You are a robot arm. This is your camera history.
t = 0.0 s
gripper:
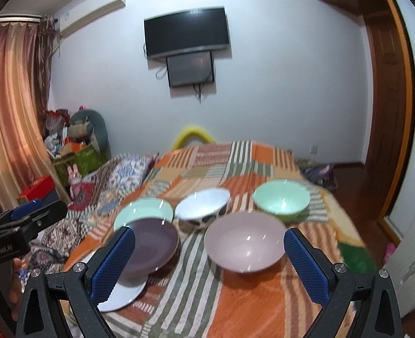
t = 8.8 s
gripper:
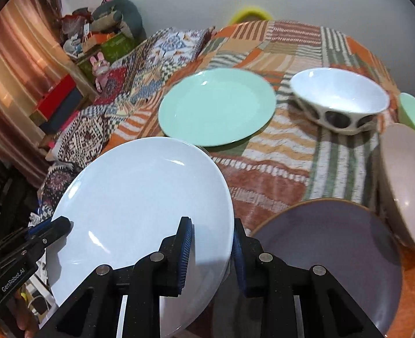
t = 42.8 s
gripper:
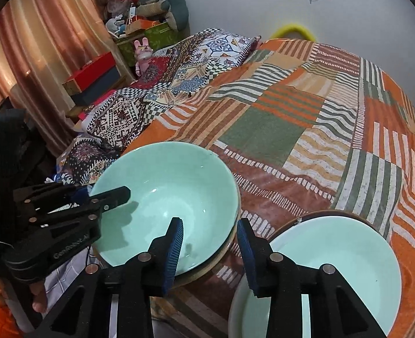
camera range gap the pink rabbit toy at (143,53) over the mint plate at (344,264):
60 cm
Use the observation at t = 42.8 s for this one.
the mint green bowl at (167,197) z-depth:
18 cm
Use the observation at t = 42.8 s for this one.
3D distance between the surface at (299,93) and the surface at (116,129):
57 cm
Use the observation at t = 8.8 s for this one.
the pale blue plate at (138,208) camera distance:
16 cm
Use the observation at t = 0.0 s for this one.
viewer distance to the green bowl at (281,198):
45 cm
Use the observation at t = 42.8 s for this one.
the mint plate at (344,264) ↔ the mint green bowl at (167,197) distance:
20 cm
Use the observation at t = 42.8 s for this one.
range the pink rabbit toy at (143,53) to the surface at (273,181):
88 cm
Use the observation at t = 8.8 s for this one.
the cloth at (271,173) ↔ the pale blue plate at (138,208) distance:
14 cm
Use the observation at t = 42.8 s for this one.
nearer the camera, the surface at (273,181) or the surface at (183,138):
the surface at (273,181)
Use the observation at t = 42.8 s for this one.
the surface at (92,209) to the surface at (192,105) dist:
36 cm
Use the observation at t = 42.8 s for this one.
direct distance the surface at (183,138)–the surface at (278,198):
21 cm
